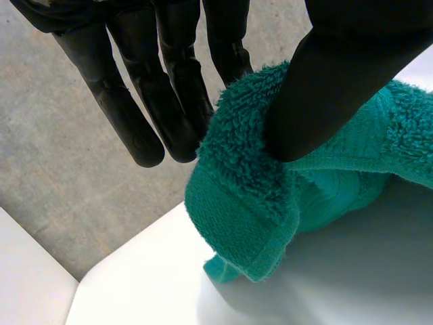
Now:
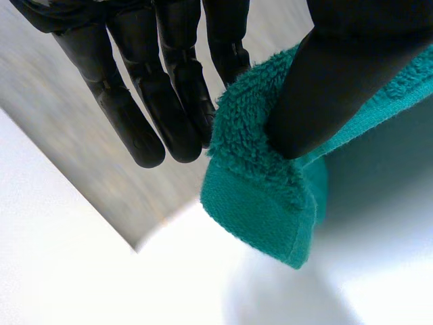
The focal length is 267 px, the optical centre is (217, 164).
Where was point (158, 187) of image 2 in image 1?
[103, 221]
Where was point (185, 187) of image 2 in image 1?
[129, 221]
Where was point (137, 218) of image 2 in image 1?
[81, 251]
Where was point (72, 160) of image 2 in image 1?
[16, 198]
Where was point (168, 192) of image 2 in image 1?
[113, 226]
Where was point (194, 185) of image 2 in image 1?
[138, 219]
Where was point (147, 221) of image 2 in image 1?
[92, 254]
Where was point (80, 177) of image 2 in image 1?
[24, 214]
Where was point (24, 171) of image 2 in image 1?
out of view
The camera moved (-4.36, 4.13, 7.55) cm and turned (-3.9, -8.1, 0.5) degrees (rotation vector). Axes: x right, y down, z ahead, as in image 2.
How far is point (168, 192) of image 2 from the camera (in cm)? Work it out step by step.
Match in image 1: (113, 226)
Lens distortion: small
With the camera's turn undone = (113, 226) rotated by (3.9, 8.1, -0.5) degrees = (156, 206)
Parallax in y = 206 - 192 = 14 px
Pixels from centre = 206 - 164 = 42 px
Depth = (focal length × move down - pixels from centre × move ahead) / parallax = (267 × 4.13 - 42 × 7.55) / 14 = (1102.71 - 317.1) / 14 = 785.61 / 14 = 56.1 cm
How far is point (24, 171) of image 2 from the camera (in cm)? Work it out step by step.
Match in image 1: out of view, so can't triangulate
Estimated depth ≈ 43.8 cm
